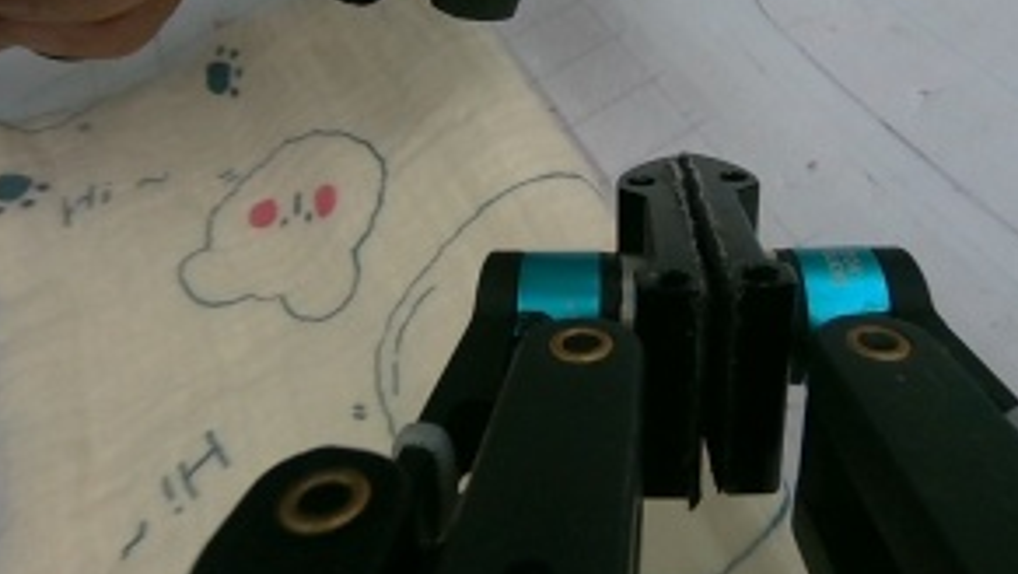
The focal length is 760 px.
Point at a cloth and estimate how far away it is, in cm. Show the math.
Location: (239, 225)
Endpoints: (0, 419), (503, 52)
Apparent size = √((503 − 0)² + (419 − 52)²) = 623 px
Real size ≈ 14.4 cm
Distance from the camera = focal length × real size / apparent size = 760 × 14.4 / 623 = 17.6 cm
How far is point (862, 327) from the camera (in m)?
0.069
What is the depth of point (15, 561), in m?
0.152
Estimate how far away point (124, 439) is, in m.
0.165
